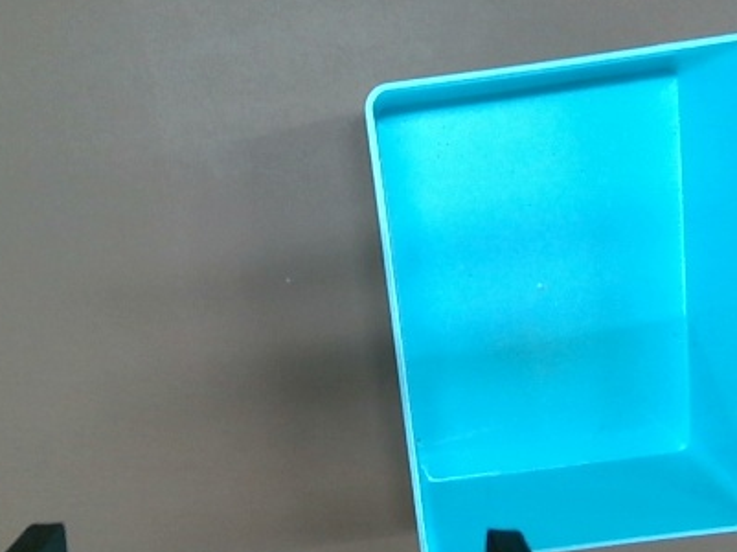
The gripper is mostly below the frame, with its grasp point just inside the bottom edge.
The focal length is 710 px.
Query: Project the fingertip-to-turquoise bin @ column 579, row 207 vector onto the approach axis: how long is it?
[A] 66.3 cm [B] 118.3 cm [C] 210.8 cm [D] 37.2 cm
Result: [D] 37.2 cm
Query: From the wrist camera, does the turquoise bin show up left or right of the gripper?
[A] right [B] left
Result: [A] right
